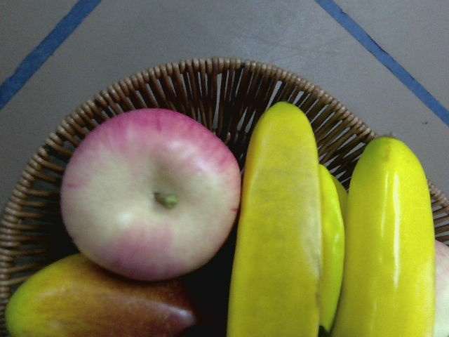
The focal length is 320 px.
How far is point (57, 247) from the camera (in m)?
0.176
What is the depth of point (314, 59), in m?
0.238
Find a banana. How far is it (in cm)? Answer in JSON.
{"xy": [387, 296], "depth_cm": 12.8}
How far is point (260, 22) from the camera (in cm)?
22.9
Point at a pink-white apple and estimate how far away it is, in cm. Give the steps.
Pixel: (150, 189)
Edge pixels: (73, 155), (229, 233)
Size in pixels = sqrt((229 - 73)^2 + (233 - 155)^2) = 174 px
Real size: about 7.7 cm
Distance from the camera = focal length * real size / size in pixels = 320 * 7.7 / 174 = 14.2 cm
